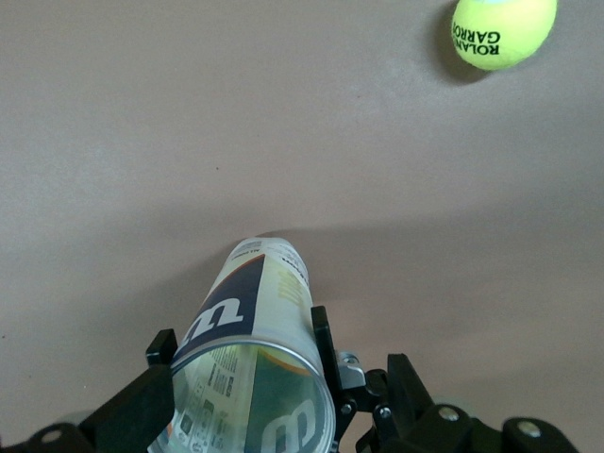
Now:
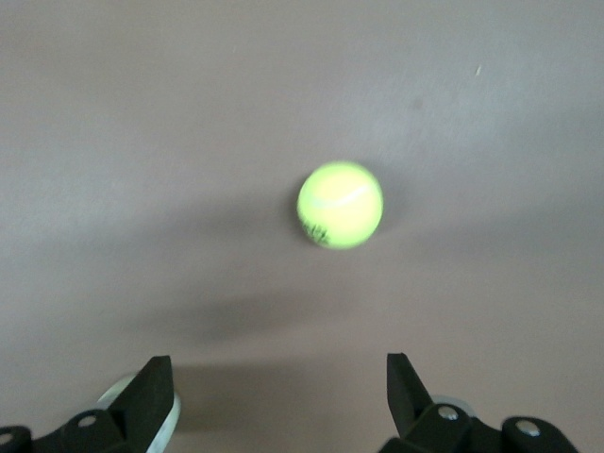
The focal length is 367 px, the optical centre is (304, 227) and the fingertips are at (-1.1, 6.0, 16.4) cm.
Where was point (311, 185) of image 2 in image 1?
out of view
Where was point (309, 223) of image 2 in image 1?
[475, 34]
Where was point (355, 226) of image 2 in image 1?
[535, 27]
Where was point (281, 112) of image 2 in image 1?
out of view
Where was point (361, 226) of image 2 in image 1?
[540, 25]
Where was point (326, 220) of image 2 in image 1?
[503, 22]
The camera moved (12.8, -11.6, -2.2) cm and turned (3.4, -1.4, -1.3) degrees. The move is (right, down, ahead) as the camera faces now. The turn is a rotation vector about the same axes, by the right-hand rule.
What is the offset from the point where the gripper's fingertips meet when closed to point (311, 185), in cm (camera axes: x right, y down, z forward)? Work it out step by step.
Same point in image 1: out of view, so can't triangulate
Depth ≈ 28.4 cm
Right of the camera = (x - centre x) * depth / focal length = (311 - 304) * 28.4 / 367 = 0.5 cm
Down from the camera = (y - centre y) * depth / focal length = (185 - 227) * 28.4 / 367 = -3.3 cm
Offset = (right, down, depth) - fingertips = (0.5, -3.3, 28.4) - (-1.1, 6.0, 16.4) = (1.6, -9.3, 12.0) cm
If I closed now, would that point be between the fingertips? no
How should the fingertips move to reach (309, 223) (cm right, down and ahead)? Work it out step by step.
Same point in image 1: (475, 34)
Lens distortion: small
Corrected for the turn = (475, 34) rotated by (-3.4, 1.4, 1.3) degrees = (485, 63)
Disparity in x = 485 - 309 = 176 px
Pixels from centre = 485 - 304 = 181 px
Depth = (focal length * move right - pixels from centre * move ahead) / disparity = (367 * 12.8 - 181 * (-2.2)) / 176 = (4697.6 - (-398.2)) / 176 = 5095.8 / 176 = 29.0 cm
Right of the camera = (x - centre x) * depth / focal length = (309 - 304) * 29.0 / 367 = 0.4 cm
Down from the camera = (y - centre y) * depth / focal length = (223 - 227) * 29.0 / 367 = -0.3 cm
Offset = (right, down, depth) - fingertips = (0.4, -0.3, 29.0) - (-1.1, 6.0, 16.4) = (1.5, -6.3, 12.6) cm
If I closed now, would that point be between the fingertips? no
